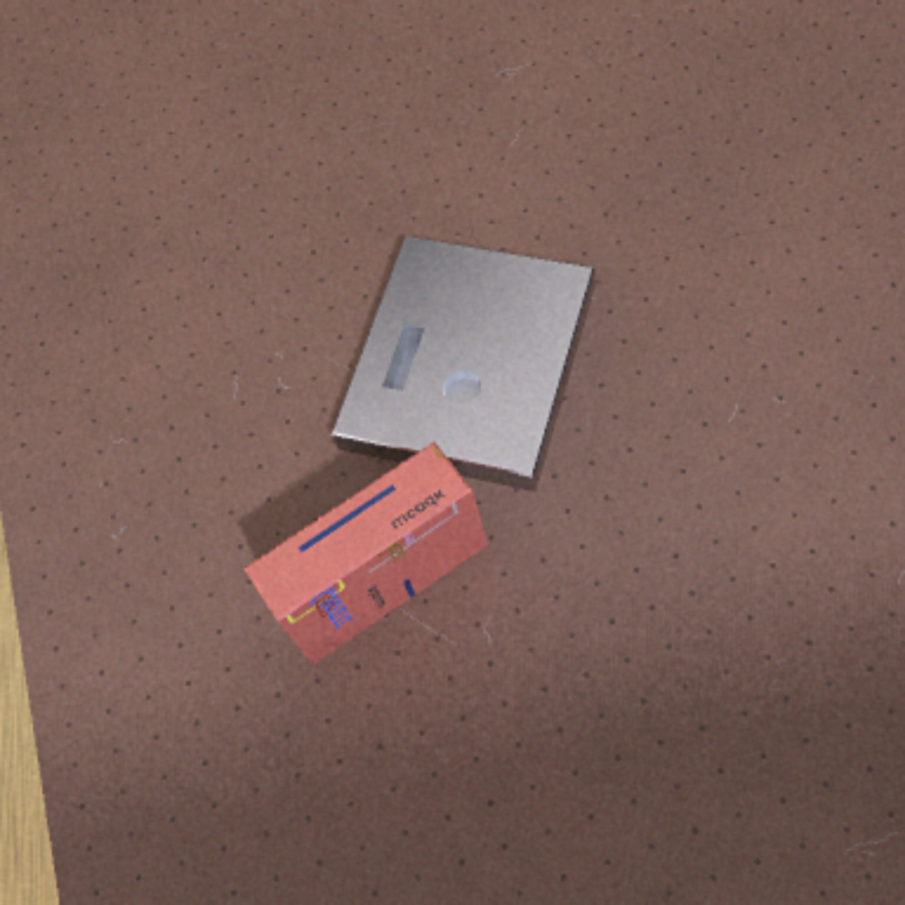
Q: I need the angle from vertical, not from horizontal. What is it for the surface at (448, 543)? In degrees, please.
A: 0°.
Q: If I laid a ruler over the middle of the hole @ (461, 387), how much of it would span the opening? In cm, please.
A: 1 cm.
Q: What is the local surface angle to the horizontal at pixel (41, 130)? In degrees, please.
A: 0°.
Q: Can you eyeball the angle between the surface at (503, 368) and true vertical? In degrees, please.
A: 90°.
